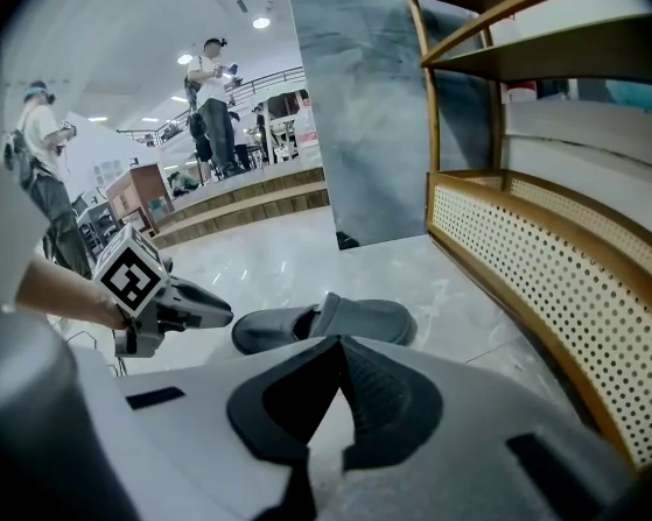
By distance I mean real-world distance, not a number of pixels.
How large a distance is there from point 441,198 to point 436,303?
0.238 metres

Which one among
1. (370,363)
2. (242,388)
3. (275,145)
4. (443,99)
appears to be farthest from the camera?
(275,145)

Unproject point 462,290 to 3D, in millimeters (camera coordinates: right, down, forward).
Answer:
(272, 65, 293)

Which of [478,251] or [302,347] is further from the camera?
[478,251]

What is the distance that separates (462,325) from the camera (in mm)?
238

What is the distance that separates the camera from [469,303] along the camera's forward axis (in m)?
0.266

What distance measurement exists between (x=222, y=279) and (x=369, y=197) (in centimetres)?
51.8

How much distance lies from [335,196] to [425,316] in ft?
1.143

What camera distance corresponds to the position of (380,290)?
35.6cm

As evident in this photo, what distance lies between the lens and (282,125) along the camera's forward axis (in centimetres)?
155.2

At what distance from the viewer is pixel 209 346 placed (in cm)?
31.6

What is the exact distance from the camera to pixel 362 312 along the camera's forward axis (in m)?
0.263

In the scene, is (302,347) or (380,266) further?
(380,266)

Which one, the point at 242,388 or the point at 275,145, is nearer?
the point at 242,388

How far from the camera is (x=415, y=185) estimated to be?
0.413 m

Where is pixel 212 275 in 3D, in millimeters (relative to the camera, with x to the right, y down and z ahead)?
(-401, 57, 572)

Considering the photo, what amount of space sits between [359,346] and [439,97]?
55.6cm

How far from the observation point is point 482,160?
0.355 m

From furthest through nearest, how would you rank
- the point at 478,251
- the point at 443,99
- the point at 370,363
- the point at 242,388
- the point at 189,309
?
1. the point at 443,99
2. the point at 478,251
3. the point at 189,309
4. the point at 370,363
5. the point at 242,388

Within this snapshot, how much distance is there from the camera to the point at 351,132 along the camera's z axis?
0.350 m

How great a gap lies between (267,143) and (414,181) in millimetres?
1841

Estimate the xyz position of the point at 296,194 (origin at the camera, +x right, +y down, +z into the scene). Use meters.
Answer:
(-0.172, -0.382, 0.966)

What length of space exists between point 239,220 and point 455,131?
1.116 meters
